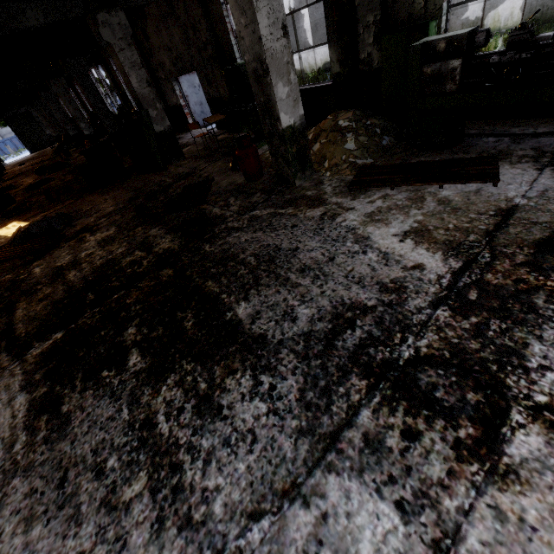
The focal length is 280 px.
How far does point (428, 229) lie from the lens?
336 cm

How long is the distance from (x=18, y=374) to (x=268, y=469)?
11.3 feet

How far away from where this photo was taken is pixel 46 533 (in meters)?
1.98

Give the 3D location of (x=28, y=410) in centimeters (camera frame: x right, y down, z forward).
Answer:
(-261, 140, 290)

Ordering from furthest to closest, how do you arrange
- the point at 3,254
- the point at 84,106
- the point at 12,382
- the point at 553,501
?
the point at 84,106
the point at 3,254
the point at 12,382
the point at 553,501

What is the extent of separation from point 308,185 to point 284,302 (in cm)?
300

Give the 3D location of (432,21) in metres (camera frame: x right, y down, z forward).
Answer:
(2.72, -4.48, 4.86)

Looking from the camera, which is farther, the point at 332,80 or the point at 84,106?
the point at 84,106

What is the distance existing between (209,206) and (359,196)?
3077mm

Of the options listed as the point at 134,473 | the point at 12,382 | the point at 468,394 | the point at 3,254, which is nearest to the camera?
the point at 468,394

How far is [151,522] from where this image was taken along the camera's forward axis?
186cm

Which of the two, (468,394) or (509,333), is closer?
(468,394)

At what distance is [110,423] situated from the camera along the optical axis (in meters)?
2.52

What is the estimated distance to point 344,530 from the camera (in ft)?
5.20

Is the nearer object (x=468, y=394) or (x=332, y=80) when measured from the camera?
(x=468, y=394)

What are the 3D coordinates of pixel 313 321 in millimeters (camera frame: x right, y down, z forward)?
(369, 447, 2775)

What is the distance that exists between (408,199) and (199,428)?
12.6 feet

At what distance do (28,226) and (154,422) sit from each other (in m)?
7.60

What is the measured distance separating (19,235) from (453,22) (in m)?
18.1

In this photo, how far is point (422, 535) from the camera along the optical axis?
1489mm

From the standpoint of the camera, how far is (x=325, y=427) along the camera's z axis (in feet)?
6.63

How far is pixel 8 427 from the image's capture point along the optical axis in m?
2.81

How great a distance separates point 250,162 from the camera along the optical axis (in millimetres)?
5859
